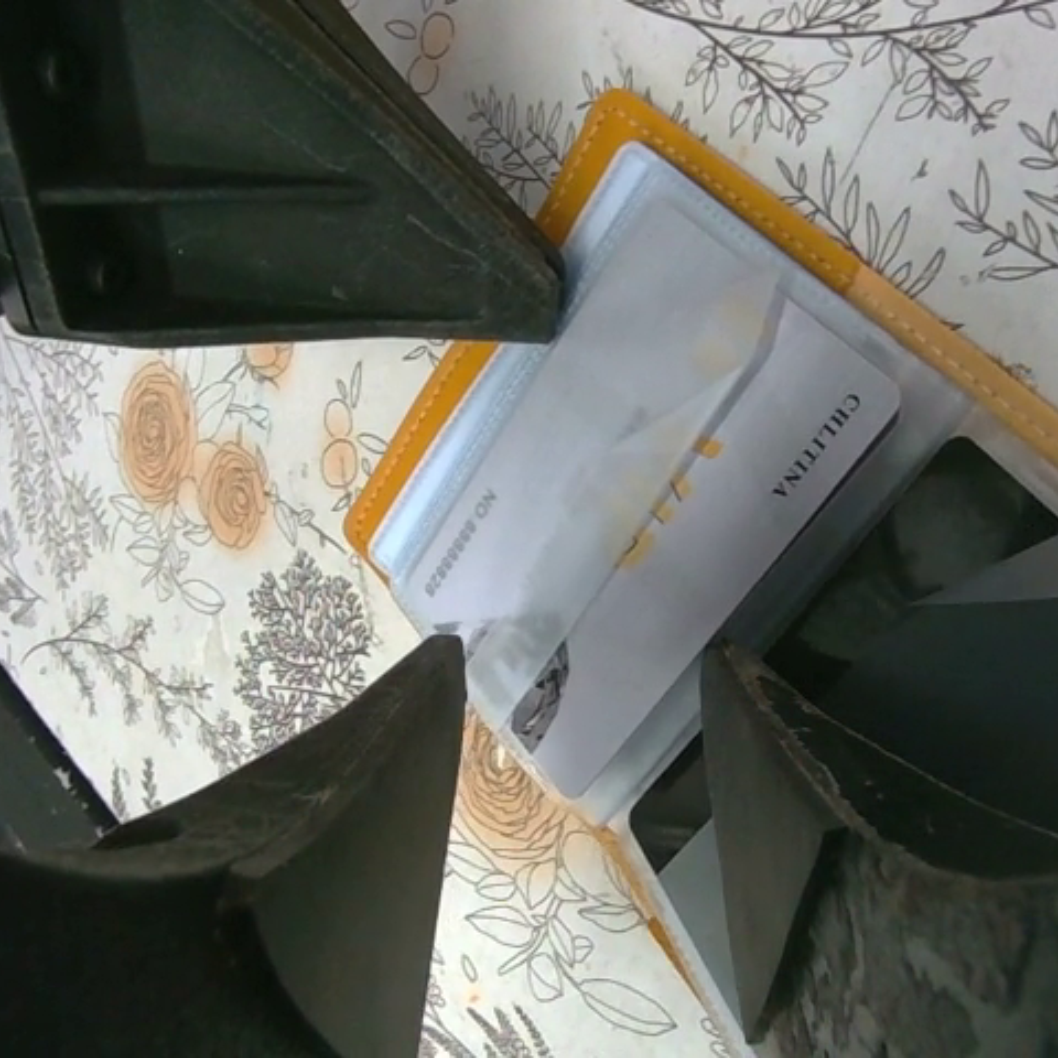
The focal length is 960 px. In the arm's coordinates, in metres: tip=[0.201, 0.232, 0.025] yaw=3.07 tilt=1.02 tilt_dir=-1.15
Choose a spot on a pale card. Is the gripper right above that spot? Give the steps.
Pale card: pixel (668, 516)
Where the gripper would land: (613, 650)
Error right in the image ~ 0.011 m
Error up in the image ~ 0.022 m
Image right, in the arm's axes = (cos(yaw), sin(yaw)) = (cos(3.07), sin(3.07)) = (-0.997, 0.072)
Image up, in the arm's axes = (-sin(yaw), cos(yaw)) = (-0.072, -0.997)
Move = error right * image right + error up * image up = 0.011 * (-0.997, 0.072) + 0.022 * (-0.072, -0.997) = (-0.013, -0.021) m
New position = tip + move = (0.201, 0.232) + (-0.013, -0.021) = (0.188, 0.211) m
Distance to move = sqrt((-0.013)**2 + (-0.021)**2) = 0.025 m
Lined up (within 0.02 m)? 0.025 >= 0.02, so no
